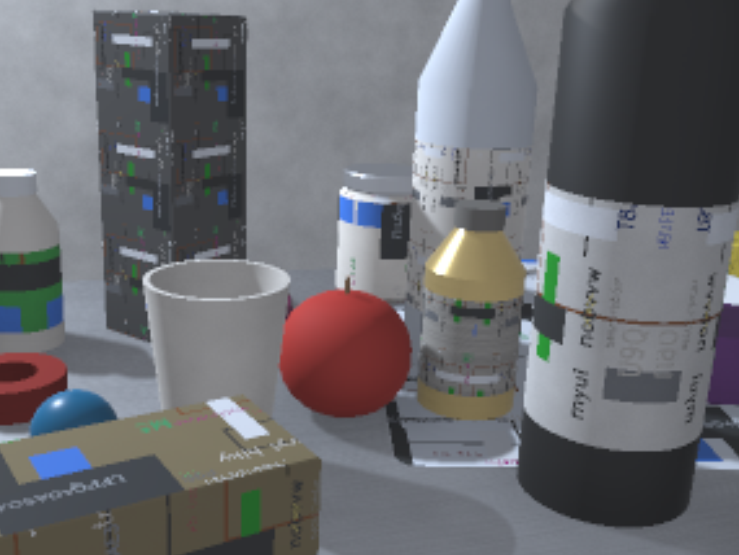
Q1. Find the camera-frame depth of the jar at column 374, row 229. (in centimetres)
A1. 72.9 cm

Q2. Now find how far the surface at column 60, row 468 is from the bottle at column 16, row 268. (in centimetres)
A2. 31.0 cm

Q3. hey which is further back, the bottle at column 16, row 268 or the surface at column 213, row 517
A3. The bottle at column 16, row 268

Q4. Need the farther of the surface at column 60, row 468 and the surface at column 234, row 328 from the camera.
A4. The surface at column 234, row 328

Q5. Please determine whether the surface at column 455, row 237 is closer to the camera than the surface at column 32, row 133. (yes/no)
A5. Yes

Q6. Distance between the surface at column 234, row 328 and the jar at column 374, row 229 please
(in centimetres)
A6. 31.2 cm

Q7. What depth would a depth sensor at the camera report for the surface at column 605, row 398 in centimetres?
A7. 42.2 cm

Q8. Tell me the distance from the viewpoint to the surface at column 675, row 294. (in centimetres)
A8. 40.6 cm

